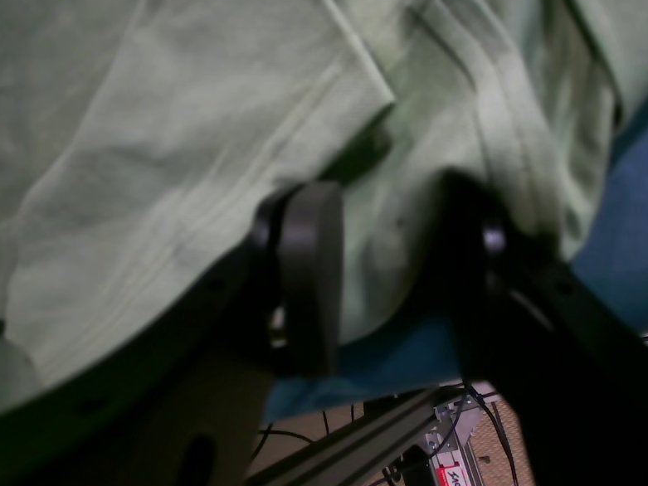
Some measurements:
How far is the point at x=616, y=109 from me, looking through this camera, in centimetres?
9.2 centimetres

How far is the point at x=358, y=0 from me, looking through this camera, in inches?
4.9 inches

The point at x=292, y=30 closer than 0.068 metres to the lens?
No

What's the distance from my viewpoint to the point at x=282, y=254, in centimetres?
8.5 centimetres

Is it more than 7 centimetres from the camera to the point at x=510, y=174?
Yes

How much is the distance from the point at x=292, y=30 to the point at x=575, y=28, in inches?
3.2 inches

